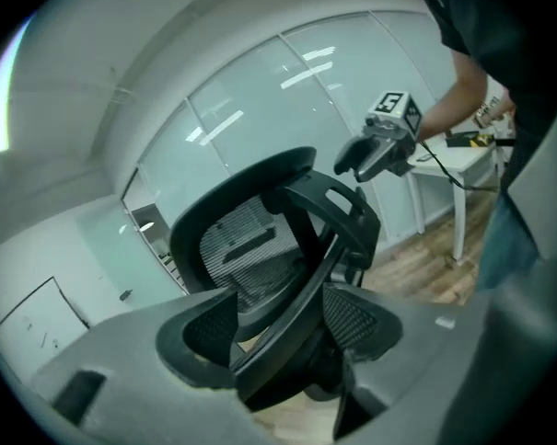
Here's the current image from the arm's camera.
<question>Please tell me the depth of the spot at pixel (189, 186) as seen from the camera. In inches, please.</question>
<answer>About 51.2 in.</answer>
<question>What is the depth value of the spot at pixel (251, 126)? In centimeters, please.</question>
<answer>About 102.4 cm.</answer>
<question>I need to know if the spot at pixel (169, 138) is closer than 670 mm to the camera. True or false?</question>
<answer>False.</answer>
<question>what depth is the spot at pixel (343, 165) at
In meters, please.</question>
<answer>About 0.244 m.</answer>
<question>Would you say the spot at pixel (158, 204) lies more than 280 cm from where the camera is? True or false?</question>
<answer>False.</answer>
